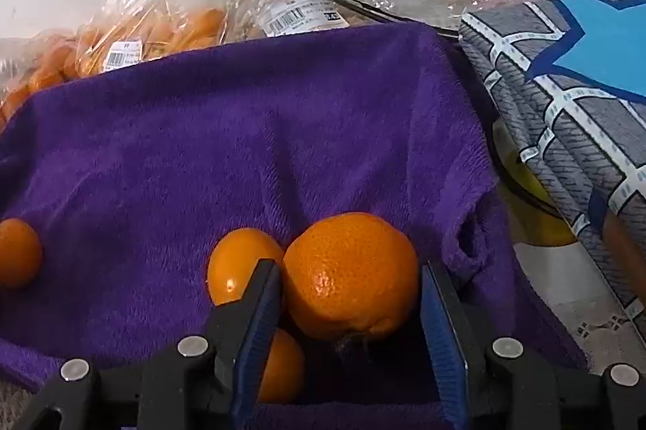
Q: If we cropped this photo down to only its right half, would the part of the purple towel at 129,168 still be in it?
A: no
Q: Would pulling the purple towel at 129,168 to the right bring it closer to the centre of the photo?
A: yes
